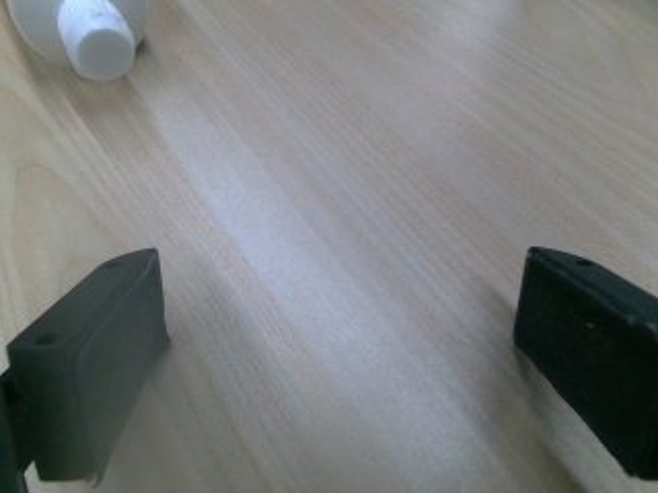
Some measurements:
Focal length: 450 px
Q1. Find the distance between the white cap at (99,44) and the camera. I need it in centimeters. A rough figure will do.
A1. about 13 centimeters

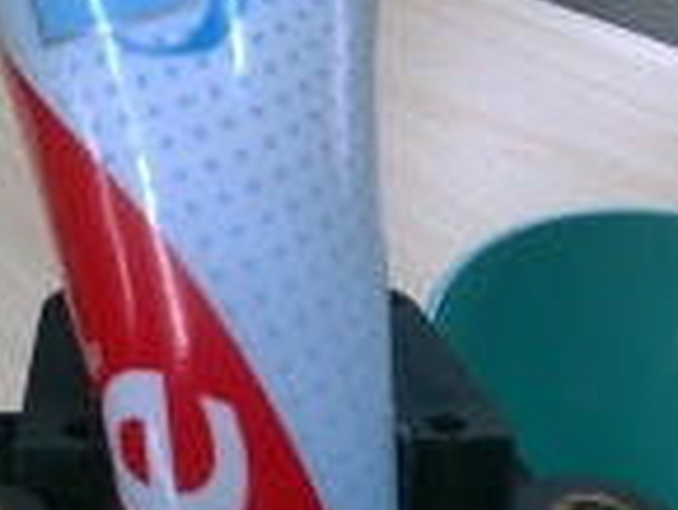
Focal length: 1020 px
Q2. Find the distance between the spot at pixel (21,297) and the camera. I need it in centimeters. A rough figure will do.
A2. about 34 centimeters

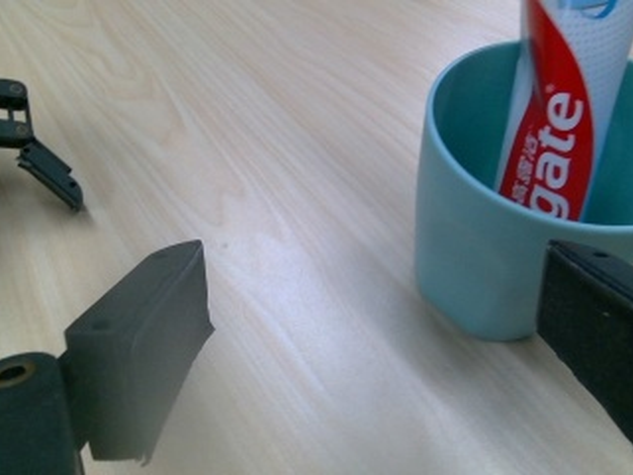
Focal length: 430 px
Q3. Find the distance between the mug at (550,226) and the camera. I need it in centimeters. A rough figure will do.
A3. about 11 centimeters

